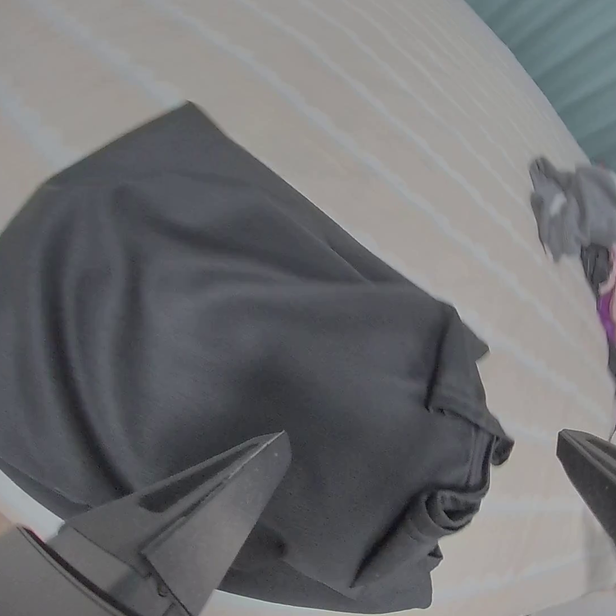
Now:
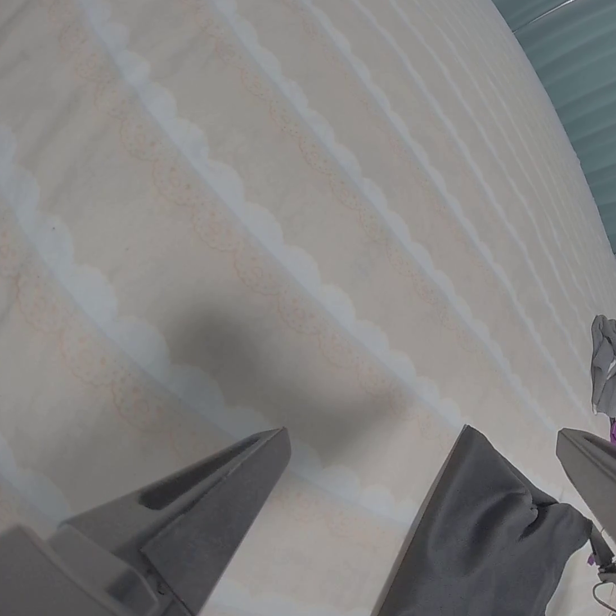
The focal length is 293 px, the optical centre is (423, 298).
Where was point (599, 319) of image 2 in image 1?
[539, 161]
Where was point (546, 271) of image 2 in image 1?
[405, 65]
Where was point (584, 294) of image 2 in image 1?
[505, 129]
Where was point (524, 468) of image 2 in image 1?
[337, 222]
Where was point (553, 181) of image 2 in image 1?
[443, 29]
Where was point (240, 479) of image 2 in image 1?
on the gripper
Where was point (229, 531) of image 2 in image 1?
on the gripper
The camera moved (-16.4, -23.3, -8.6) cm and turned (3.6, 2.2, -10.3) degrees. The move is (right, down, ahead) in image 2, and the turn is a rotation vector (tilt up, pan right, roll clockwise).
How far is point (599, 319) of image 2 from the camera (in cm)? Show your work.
Match in image 1: (539, 161)
Lens distortion: too large to triangulate
Estimated depth: about 60.4 cm
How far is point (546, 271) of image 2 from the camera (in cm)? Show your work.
Match in image 1: (405, 65)
Lens distortion: too large to triangulate
Estimated depth: about 40.9 cm
